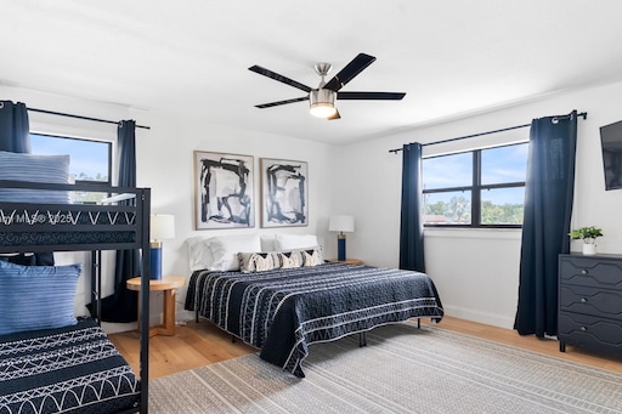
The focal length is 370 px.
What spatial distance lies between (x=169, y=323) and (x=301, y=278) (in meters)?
1.43

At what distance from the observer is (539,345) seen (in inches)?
136

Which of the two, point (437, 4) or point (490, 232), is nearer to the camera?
point (437, 4)

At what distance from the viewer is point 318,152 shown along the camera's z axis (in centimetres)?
581

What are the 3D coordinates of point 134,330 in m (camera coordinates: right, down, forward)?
(-1.88, 1.32, 3.91)

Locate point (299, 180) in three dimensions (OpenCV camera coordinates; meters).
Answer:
(-0.17, -0.39, 5.50)

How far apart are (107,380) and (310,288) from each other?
5.39ft

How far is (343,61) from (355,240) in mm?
3363

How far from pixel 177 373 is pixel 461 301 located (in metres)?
3.24

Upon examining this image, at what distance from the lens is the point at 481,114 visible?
4278 mm

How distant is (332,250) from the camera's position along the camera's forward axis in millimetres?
5888

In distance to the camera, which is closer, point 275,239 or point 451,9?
point 451,9

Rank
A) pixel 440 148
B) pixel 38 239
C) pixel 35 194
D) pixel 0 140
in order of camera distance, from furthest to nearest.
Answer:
pixel 440 148 → pixel 0 140 → pixel 35 194 → pixel 38 239

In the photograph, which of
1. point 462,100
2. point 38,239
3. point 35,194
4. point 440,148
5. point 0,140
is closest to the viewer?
point 38,239

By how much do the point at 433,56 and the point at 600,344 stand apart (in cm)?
265

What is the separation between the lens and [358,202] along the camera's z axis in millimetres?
5620

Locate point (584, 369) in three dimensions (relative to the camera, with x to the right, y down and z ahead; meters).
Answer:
(2.11, 1.26, 2.87)

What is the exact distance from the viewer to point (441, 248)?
4.63 metres

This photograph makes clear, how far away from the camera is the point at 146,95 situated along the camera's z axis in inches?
141

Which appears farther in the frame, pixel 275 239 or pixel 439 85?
pixel 275 239

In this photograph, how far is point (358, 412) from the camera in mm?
2232

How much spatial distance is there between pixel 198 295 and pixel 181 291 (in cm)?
46

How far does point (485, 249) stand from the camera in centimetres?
422
